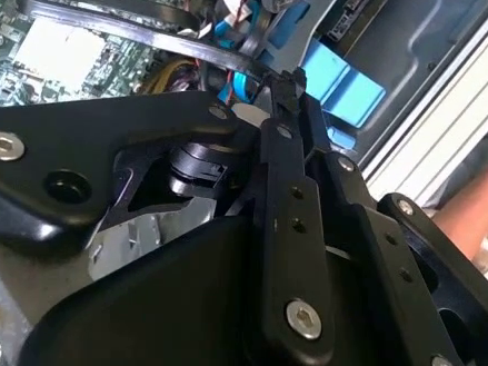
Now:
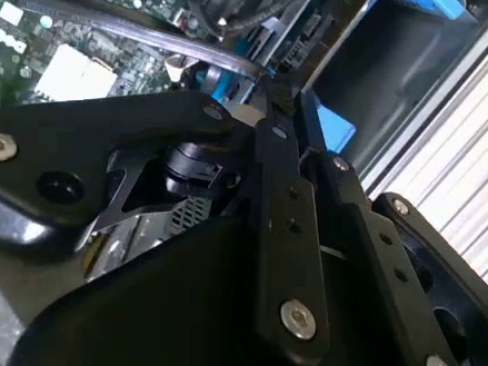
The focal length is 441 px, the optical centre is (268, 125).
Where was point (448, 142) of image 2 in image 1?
hidden
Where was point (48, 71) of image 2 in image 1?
[26, 38]
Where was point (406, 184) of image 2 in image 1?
hidden
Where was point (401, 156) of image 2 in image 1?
[424, 112]
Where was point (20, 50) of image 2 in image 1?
out of view
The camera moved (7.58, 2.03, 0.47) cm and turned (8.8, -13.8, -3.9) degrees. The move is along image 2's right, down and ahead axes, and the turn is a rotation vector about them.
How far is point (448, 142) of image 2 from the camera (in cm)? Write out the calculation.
In image 1: hidden, so can't triangulate
Estimated depth ≈ 39.3 cm
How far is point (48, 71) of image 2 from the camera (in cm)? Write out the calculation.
In image 1: (26, 38)
Lens distortion: small
Corrected for the turn = (26, 38) rotated by (-8.8, 13.8, 3.9) degrees = (157, 101)
Disparity in x = 157 − 48 = 109 px
Pixels from centre = 157 − 268 = -111 px
Depth = (focal length × move right − pixels from centre × move ahead) ÷ disparity = (441 × 7.58 − (-111) × 0.47) ÷ 109 = (3342.78 − (-52.17)) ÷ 109 = 3394.95 ÷ 109 = 31.1 cm
